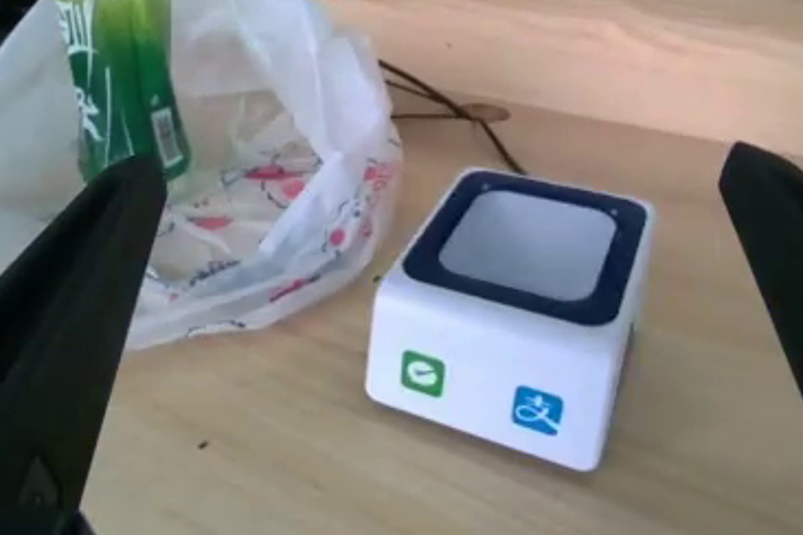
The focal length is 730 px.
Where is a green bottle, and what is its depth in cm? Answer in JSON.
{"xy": [115, 14], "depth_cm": 40.8}
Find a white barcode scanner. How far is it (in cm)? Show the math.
Pixel: (514, 314)
Endpoints: (383, 280), (630, 341)
Span in pixels = sqrt((630 - 383)**2 + (341 - 280)**2) = 254 px
Real span ~ 9.7 cm
Distance from the camera = focal length * real span / span in pixels = 730 * 9.7 / 254 = 27.9 cm
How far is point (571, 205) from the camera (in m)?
0.338
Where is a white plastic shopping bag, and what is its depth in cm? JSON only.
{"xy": [273, 134], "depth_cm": 54.5}
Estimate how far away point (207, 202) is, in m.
0.470
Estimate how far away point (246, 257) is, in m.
0.395
